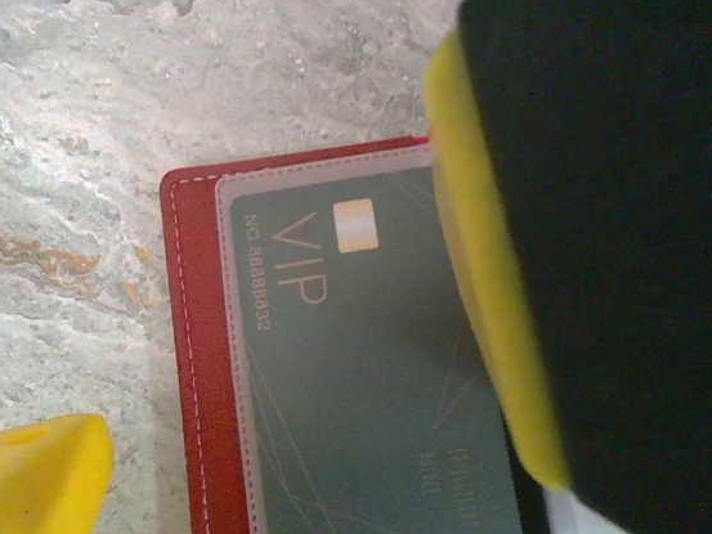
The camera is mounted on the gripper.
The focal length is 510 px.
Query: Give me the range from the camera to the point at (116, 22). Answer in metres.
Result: Approximately 0.13 metres.
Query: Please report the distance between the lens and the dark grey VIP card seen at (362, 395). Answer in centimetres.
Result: 10 centimetres or so.
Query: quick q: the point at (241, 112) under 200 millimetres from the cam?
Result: yes
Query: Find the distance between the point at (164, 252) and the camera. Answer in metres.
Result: Its depth is about 0.12 metres.
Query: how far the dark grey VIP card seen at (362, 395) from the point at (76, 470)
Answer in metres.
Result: They're about 0.05 metres apart.
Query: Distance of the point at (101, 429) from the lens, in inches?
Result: It's 4 inches away.
